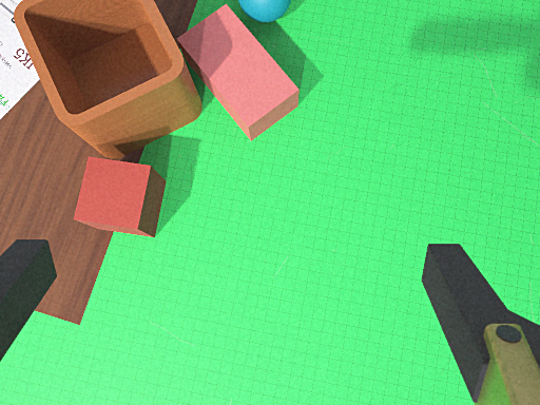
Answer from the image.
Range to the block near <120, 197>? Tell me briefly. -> Looks like 32.6 cm.
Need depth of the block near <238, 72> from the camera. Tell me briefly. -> The block near <238, 72> sits about 35.6 cm away.
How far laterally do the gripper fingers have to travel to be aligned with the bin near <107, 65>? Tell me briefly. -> 12.7 cm to the left, approximately.
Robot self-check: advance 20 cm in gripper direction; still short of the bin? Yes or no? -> Yes
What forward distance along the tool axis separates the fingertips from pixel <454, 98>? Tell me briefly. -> About 26.9 cm.
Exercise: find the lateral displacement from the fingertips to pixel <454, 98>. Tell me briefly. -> Just about 14.9 cm to the right.
